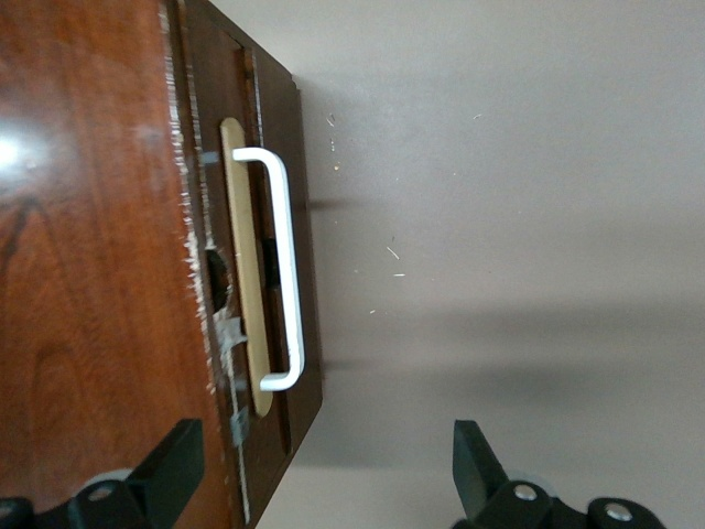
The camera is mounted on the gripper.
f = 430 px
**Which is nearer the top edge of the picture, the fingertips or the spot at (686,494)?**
the fingertips

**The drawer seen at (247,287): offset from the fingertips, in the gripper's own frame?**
left 6.2 centimeters, then up 4.0 centimeters, then forward 12.2 centimeters

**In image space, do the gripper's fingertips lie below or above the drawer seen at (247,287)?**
below

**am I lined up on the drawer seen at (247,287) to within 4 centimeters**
nope

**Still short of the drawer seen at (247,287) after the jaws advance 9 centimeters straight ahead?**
yep

